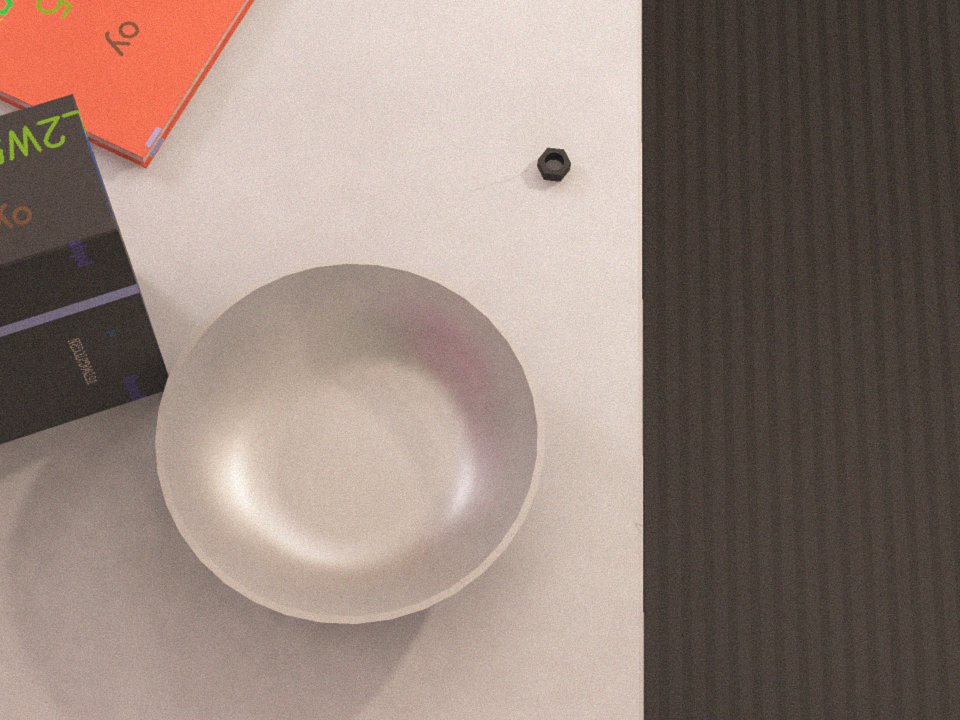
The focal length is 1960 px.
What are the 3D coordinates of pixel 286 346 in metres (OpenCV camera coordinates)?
(-0.081, -0.006, 0.815)

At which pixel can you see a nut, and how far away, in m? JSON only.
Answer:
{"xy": [557, 156], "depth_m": 0.863}

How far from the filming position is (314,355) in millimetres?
819

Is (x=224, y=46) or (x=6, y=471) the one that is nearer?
(x=6, y=471)

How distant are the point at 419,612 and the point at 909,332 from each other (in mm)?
848

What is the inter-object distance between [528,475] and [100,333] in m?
0.175

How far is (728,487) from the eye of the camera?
1.493 m

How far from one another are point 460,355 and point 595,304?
0.069 metres

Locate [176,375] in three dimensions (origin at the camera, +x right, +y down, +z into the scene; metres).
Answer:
(-0.121, 0.006, 0.782)

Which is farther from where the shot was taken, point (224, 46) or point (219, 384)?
point (224, 46)

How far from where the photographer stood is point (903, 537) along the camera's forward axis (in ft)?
4.858

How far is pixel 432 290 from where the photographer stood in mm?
804

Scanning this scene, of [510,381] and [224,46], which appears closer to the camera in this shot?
[510,381]

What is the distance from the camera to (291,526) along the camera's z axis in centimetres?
79.6

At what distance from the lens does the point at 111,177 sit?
0.858m

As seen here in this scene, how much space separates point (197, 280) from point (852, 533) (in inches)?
30.49

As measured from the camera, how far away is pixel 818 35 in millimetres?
1644

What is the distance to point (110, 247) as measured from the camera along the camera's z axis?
690mm
